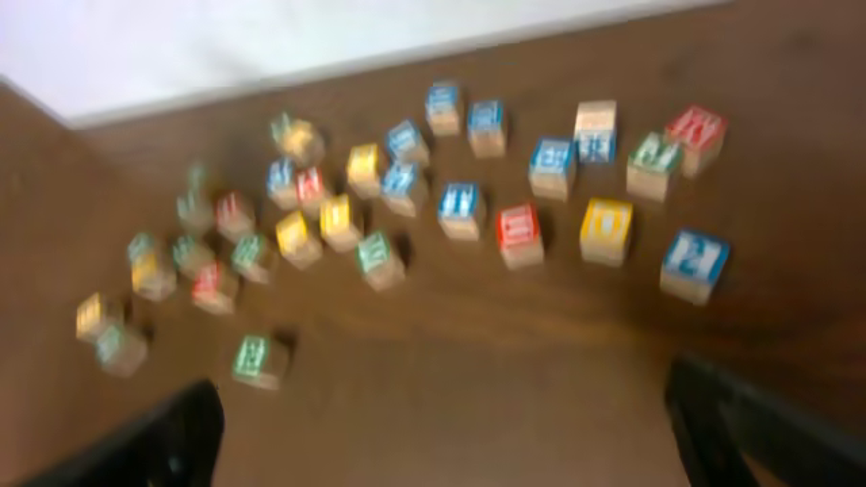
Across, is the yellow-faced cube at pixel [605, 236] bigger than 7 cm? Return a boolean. false
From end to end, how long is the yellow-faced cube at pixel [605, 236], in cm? 4.5
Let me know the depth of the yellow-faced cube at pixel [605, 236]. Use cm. 30.3
